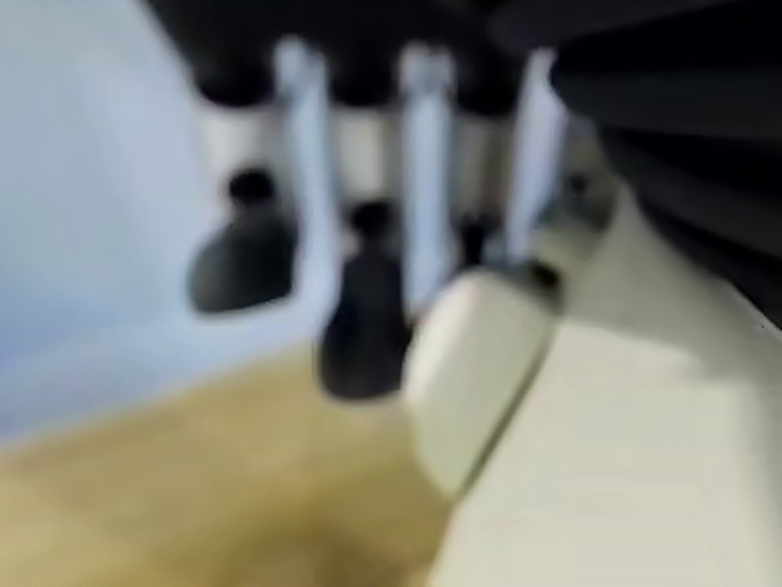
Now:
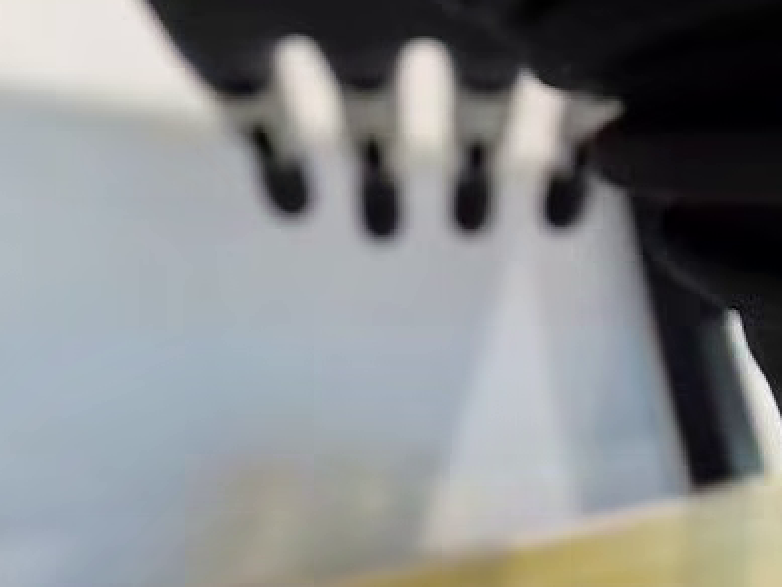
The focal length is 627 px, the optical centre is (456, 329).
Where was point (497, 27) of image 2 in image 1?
on the gripper
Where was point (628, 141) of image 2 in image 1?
on the gripper
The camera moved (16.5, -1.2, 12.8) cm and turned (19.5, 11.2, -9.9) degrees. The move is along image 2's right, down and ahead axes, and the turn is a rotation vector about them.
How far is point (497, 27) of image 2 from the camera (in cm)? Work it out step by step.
Same point in image 1: it moves with the camera, so can't triangulate
Depth by eye ~ 7.6 cm
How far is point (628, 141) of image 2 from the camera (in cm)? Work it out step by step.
Same point in image 1: it moves with the camera, so can't triangulate
Depth by eye ~ 8.0 cm
